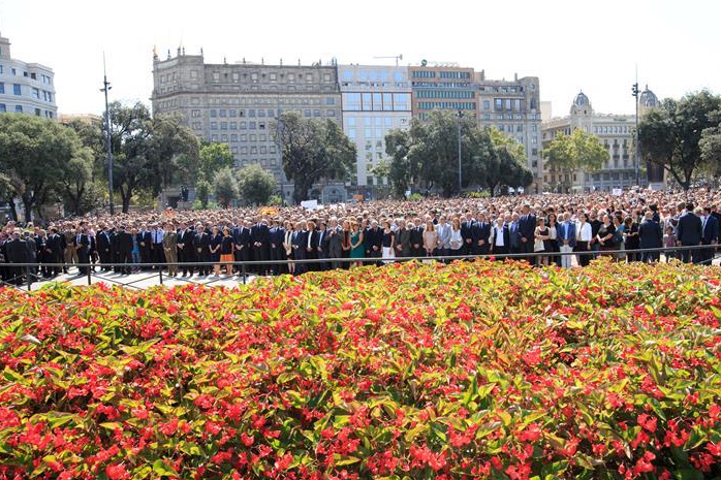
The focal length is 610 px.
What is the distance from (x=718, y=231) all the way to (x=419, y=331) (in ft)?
44.7

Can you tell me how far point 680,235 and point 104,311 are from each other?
13.5 metres

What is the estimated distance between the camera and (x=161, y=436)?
307 cm

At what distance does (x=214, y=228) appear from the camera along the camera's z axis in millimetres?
20891

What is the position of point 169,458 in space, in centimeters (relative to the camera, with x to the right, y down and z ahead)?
(-90, 103, 295)

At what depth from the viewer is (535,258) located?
1516 centimetres

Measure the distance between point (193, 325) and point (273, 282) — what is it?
70.9 inches

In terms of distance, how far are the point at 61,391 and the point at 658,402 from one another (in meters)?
3.26

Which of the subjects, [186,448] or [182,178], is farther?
[182,178]

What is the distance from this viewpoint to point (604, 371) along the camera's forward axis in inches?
132

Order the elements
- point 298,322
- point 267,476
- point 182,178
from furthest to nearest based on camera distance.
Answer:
point 182,178 → point 298,322 → point 267,476

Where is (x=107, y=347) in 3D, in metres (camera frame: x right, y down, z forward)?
(-1.77, 0.75, 4.40)

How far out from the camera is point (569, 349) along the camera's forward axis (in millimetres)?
3940

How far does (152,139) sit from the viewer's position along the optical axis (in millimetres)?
64358

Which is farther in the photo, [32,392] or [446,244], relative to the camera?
[446,244]

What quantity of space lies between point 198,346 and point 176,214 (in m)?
38.5

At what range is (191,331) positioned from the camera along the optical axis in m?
4.40

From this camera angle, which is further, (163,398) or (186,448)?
(163,398)

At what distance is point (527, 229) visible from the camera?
16036 millimetres

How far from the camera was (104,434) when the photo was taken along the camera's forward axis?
3258 mm

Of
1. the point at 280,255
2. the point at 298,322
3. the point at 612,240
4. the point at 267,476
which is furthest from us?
the point at 280,255

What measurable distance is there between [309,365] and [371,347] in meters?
0.44

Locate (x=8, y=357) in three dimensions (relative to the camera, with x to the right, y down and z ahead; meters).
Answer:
(-2.34, 0.78, 4.21)
